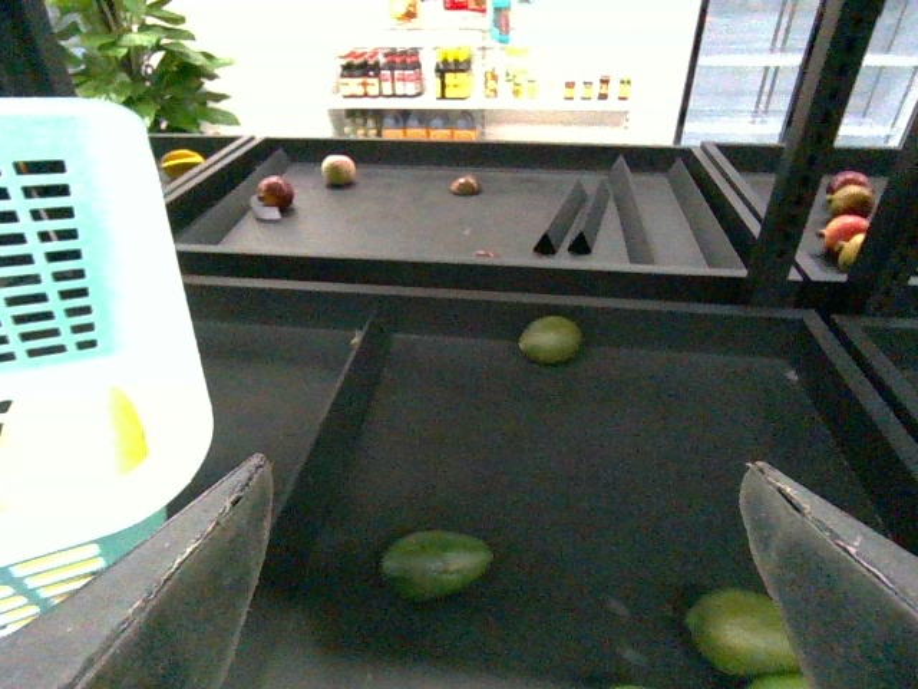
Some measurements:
gripper to the basket at (86, 330): go left or go right?
=> left
Report the distance the basket at (86, 330) lies ahead of the fingertips along the gripper's heading. (in millimetres)
=> ~276 mm
